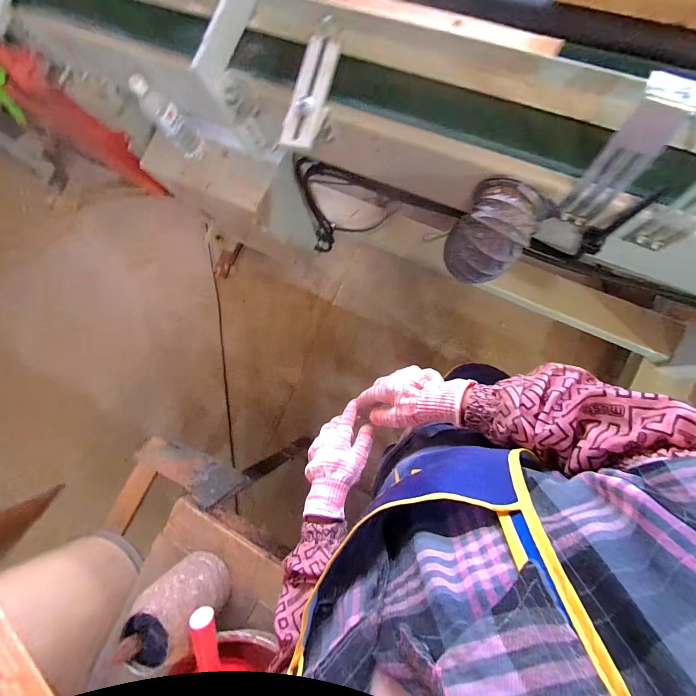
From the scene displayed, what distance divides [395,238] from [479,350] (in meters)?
0.550

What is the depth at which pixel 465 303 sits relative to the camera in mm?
1302

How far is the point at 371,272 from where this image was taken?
1406mm

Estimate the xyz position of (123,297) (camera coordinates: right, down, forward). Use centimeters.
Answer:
(-103.3, -23.4, 152.1)

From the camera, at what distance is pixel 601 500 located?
0.193 m

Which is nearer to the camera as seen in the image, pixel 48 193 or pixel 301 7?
pixel 301 7

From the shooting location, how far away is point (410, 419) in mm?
430

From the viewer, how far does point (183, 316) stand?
1.497m

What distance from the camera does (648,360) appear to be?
1008 millimetres

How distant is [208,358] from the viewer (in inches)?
58.83

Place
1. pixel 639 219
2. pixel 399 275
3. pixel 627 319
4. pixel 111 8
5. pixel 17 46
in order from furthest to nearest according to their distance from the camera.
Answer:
pixel 399 275, pixel 627 319, pixel 17 46, pixel 111 8, pixel 639 219

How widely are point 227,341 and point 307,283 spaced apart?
45.3 cm

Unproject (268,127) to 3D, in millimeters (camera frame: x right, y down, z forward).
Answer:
(-159, -445, 666)

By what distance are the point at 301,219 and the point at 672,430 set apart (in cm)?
97.9

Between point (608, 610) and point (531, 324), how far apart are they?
1227mm

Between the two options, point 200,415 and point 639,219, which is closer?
point 639,219

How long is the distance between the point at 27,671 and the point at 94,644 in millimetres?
207

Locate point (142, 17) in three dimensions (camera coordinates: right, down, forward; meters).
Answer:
(-0.442, -0.711, 0.710)

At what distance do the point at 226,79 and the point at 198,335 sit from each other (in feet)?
3.687

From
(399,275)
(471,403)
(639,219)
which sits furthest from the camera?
(399,275)

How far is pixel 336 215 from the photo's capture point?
3.878ft

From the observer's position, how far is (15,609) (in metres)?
0.566

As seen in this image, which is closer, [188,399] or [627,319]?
[627,319]
